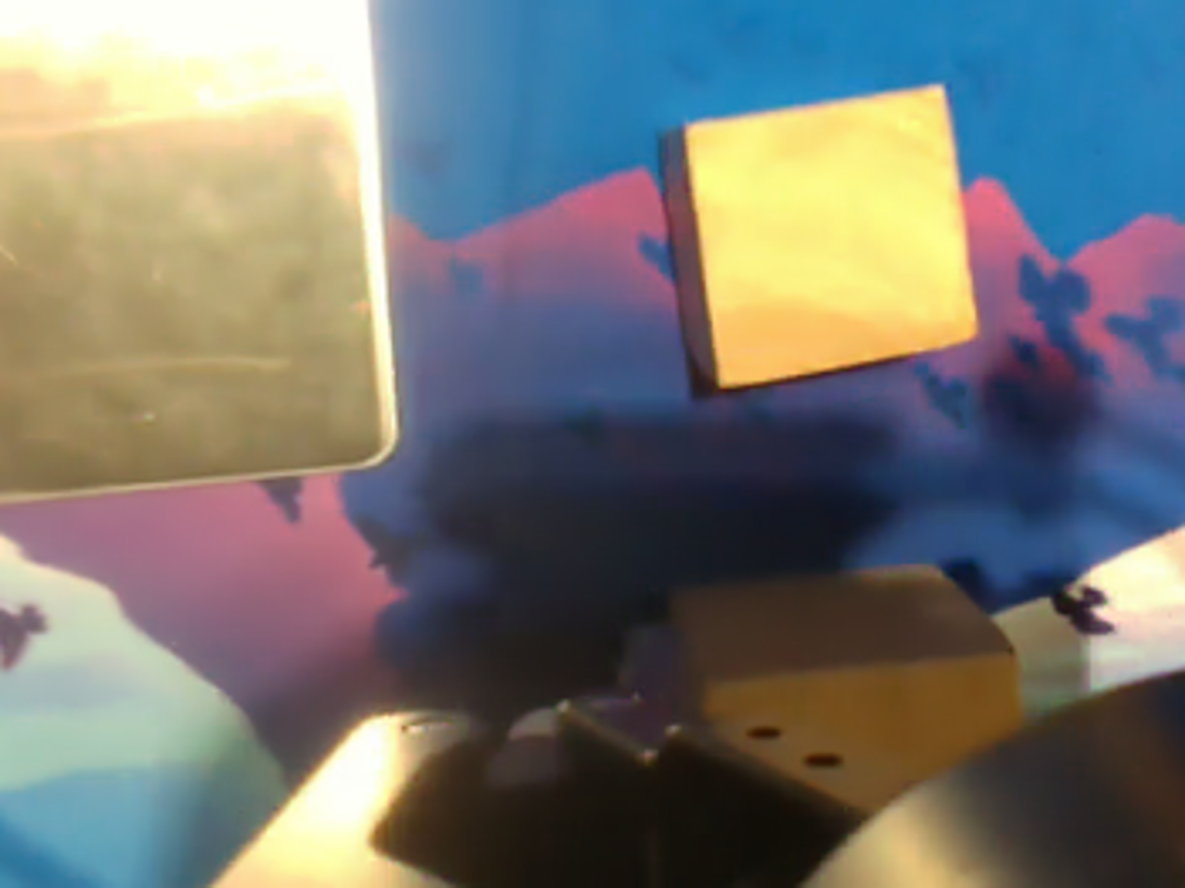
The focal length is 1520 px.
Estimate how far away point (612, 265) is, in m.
0.322
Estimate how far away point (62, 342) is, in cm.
29.5
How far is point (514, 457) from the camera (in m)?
0.323
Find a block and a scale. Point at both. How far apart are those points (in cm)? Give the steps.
Block: at (811, 190), depth: about 27.5 cm
Scale: at (86, 42), depth: about 29.3 cm
Offset across the image: about 14.1 cm
Depth offset = 29.3 - 27.5 = 1.8 cm
Total distance = sqrt(offset across the image^2 + depth offset^2) = sqrt(14.1^2 + 1.8^2) = 14.2 cm
